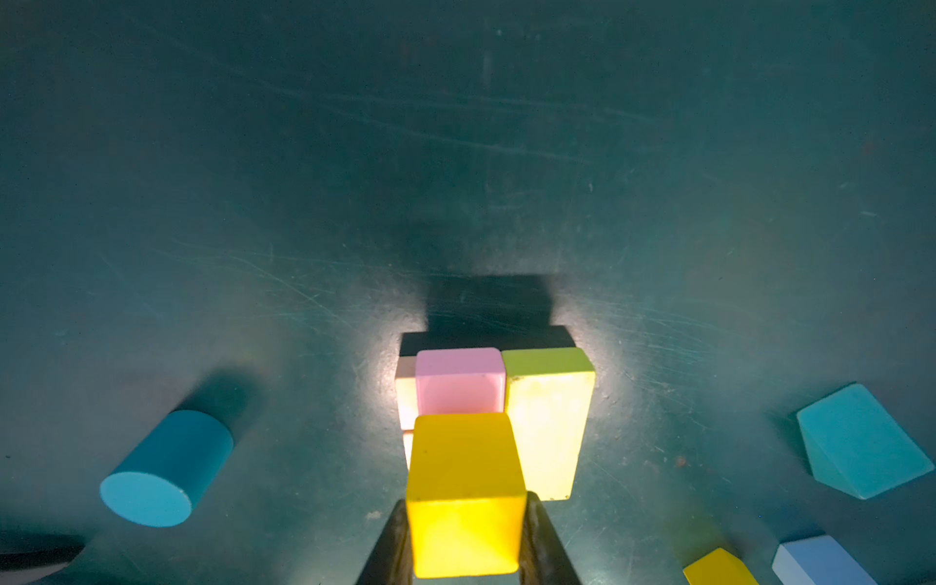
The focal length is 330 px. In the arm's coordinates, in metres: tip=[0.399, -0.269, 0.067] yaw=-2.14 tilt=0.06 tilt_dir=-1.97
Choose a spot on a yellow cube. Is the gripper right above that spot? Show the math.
Yellow cube: pixel (466, 490)
Where the gripper would land: (458, 516)
Offset right in the picture ≈ 0.001 m
Offset up in the picture ≈ 0.016 m
Picture right, in the arm's axes = (cos(yaw), sin(yaw)) = (cos(-2.14), sin(-2.14)) = (-0.539, -0.842)
Picture up, in the arm's axes = (-sin(yaw), cos(yaw)) = (0.842, -0.539)
Move = offset right × picture right + offset up × picture up = 0.001 × (-0.539, -0.842) + 0.016 × (0.842, -0.539) = (0.013, -0.009) m
Goal = tip + move = (0.399, -0.269) + (0.013, -0.009) = (0.412, -0.278) m
Distance to move = √(0.013² + (-0.009)²) = 0.016 m
Lined up (within 0.02 m)? 0.016 < 0.02, so yes
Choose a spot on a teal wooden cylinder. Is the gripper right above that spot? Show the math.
Teal wooden cylinder: pixel (154, 490)
Where the gripper would land: (458, 516)
Offset right in the picture ≈ -0.112 m
Offset up in the picture ≈ -0.017 m, ignoring height (the point only appears above the landing spot because of the viewpoint)
Picture right, in the arm's axes = (cos(yaw), sin(yaw)) = (cos(-2.14), sin(-2.14)) = (-0.539, -0.842)
Picture up, in the arm's axes = (-sin(yaw), cos(yaw)) = (0.842, -0.539)
Move = offset right × picture right + offset up × picture up = -0.112 × (-0.539, -0.842) + (-0.017) × (0.842, -0.539) = (0.046, 0.103) m
Goal = tip + move = (0.399, -0.269) + (0.046, 0.103) = (0.445, -0.166) m
Distance to move = √(0.046² + 0.103²) = 0.113 m
Lined up (within 0.02 m)? 0.113 ≥ 0.02, so no
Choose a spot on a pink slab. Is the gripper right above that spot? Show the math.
Pink slab: pixel (459, 376)
Where the gripper would land: (458, 516)
Offset right in the picture ≈ 0.002 m
Offset up in the picture ≈ 0.027 m
Picture right, in the arm's axes = (cos(yaw), sin(yaw)) = (cos(-2.14), sin(-2.14)) = (-0.539, -0.842)
Picture up, in the arm's axes = (-sin(yaw), cos(yaw)) = (0.842, -0.539)
Move = offset right × picture right + offset up × picture up = 0.002 × (-0.539, -0.842) + 0.027 × (0.842, -0.539) = (0.022, -0.016) m
Goal = tip + move = (0.399, -0.269) + (0.022, -0.016) = (0.421, -0.285) m
Distance to move = √(0.022² + (-0.016)²) = 0.027 m
Lined up (within 0.02 m)? 0.027 ≥ 0.02, so no
